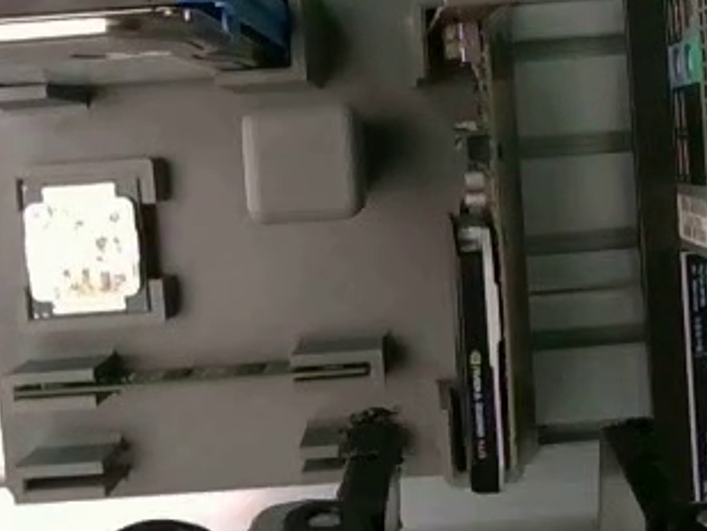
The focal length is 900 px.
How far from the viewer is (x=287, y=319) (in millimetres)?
373

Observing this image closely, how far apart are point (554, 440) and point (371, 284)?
101 mm

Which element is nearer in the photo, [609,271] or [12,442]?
[609,271]

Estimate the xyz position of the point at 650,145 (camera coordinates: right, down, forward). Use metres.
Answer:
(0.116, -0.047, 0.340)

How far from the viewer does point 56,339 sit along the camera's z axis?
378 mm

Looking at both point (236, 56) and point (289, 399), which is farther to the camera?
point (289, 399)

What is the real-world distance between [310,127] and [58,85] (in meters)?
0.159

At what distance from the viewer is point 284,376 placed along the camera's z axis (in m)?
0.350

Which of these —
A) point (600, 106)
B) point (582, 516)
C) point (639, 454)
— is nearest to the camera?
point (639, 454)

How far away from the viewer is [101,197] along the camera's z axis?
14.08 inches

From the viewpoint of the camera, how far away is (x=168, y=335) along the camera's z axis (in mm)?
376

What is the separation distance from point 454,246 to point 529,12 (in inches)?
4.75

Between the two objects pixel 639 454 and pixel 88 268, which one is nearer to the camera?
pixel 639 454

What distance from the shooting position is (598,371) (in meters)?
0.371

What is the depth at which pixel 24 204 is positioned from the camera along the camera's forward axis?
1.186 feet

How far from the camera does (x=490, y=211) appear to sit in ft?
0.955

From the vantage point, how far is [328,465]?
0.362 metres

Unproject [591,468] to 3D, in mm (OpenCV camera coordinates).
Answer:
(100, 85, 378)

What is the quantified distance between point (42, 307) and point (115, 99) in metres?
0.086

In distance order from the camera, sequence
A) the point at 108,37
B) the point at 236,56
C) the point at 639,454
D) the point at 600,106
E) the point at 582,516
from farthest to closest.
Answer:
the point at 582,516 > the point at 600,106 > the point at 236,56 > the point at 108,37 > the point at 639,454

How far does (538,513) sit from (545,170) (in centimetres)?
14.4

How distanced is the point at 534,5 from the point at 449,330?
0.137 meters

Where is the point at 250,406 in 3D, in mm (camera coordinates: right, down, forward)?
(-41, 56, 378)
